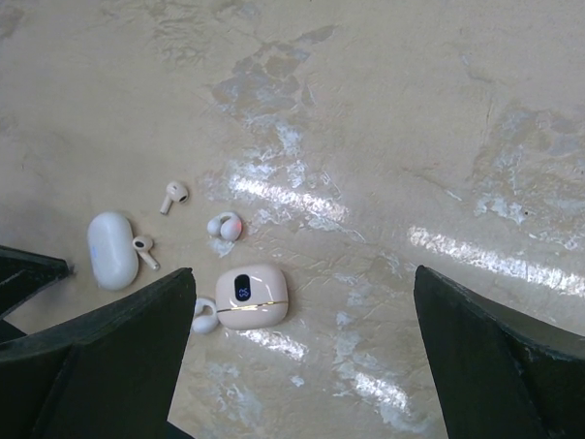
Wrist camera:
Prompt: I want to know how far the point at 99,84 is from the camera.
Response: It's 39.2 cm away.

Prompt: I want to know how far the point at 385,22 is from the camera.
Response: It's 29.4 cm away.

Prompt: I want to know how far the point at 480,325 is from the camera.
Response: It's 8.9 cm away.

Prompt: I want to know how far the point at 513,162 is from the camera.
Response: It's 24.1 cm away.

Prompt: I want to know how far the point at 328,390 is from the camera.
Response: It's 25.3 cm away.

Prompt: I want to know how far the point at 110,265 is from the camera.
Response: It's 31.0 cm away.

